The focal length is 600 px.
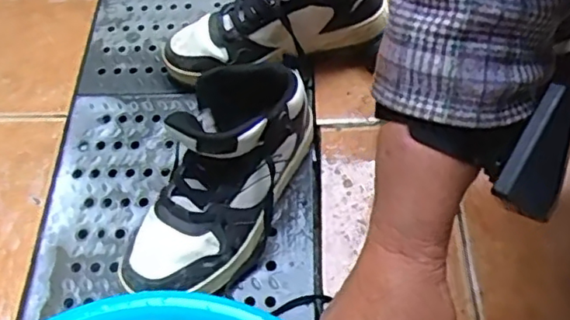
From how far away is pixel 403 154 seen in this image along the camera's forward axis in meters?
0.313

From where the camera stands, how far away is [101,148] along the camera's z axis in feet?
2.138

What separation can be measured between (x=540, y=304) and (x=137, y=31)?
534 millimetres

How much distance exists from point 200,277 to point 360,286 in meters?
0.256

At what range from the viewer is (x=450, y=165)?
1.014 ft

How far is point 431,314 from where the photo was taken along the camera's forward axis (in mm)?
313

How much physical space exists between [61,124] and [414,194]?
1.574ft

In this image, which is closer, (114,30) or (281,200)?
(281,200)

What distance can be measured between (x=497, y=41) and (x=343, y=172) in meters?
0.347

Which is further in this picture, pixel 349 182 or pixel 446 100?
pixel 349 182

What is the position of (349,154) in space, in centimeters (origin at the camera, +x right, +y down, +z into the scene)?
(6.9, -0.5, 64.2)

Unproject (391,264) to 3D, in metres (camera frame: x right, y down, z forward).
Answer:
(0.057, 0.056, 0.316)

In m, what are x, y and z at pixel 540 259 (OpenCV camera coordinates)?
(0.248, 0.097, 0.579)

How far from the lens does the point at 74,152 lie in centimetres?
64.7

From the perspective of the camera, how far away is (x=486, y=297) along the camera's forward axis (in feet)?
1.858

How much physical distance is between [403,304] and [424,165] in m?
0.073

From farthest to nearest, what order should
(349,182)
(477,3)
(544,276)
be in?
(349,182) > (544,276) > (477,3)

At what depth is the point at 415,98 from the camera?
0.308 m

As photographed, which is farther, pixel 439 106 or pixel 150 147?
pixel 150 147

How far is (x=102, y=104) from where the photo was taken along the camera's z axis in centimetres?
67.4

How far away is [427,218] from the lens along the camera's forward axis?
0.312m

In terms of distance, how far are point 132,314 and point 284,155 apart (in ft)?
0.711

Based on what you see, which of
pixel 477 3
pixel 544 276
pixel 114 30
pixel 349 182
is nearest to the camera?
pixel 477 3
